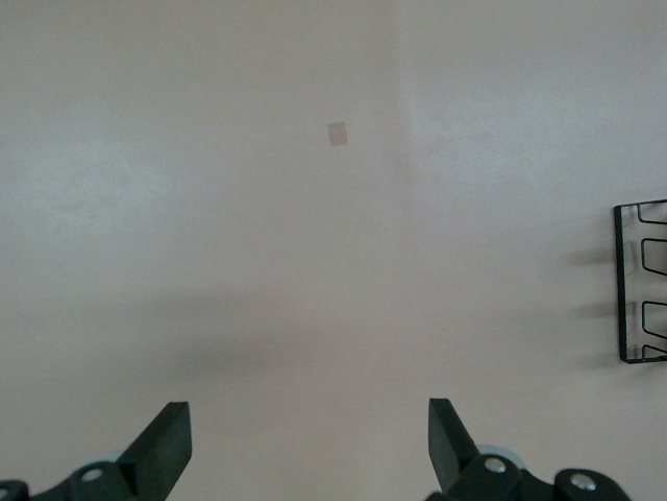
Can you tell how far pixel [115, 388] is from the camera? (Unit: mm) 593
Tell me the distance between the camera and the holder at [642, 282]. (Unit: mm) 563
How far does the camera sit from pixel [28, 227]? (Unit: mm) 568
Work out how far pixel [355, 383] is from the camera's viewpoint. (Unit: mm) 586
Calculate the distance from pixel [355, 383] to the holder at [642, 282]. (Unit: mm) 429
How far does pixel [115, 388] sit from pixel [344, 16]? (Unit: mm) 618
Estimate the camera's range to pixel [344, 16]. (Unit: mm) 531
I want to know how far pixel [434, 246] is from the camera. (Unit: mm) 563
